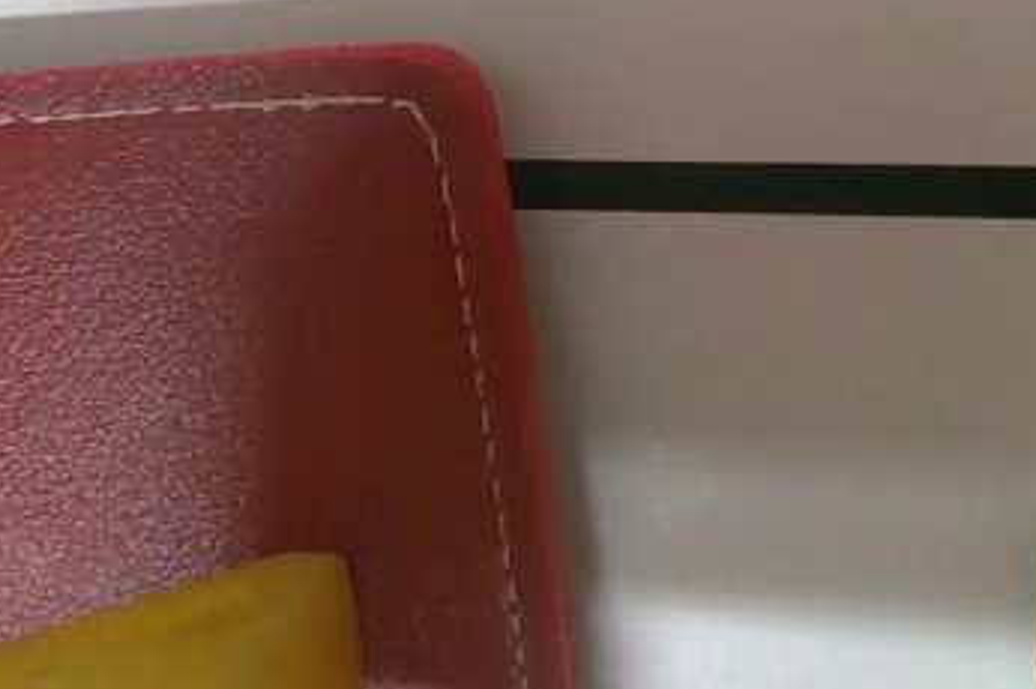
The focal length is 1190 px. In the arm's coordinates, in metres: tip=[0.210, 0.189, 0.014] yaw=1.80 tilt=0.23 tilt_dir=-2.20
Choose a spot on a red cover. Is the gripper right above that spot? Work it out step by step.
Red cover: pixel (169, 325)
Going straight down, the gripper lands at: (705, 568)
Error right in the image ≈ -0.041 m
Error up in the image ≈ 0.023 m
Image right, in the arm's axes = (cos(yaw), sin(yaw)) = (cos(1.80), sin(1.80)) = (-0.227, 0.974)
Image up, in the arm's axes = (-sin(yaw), cos(yaw)) = (-0.974, -0.227)
Move = error right × image right + error up × image up = -0.041 × (-0.227, 0.974) + 0.023 × (-0.974, -0.227) = (-0.013, -0.045) m
Goal = tip + move = (0.210, 0.189) + (-0.013, -0.045) = (0.197, 0.144) m
Length of the move = √((-0.013)² + (-0.045)²) = 0.047 m
Lined up (within 0.02 m)? 0.047 ≥ 0.02, so no
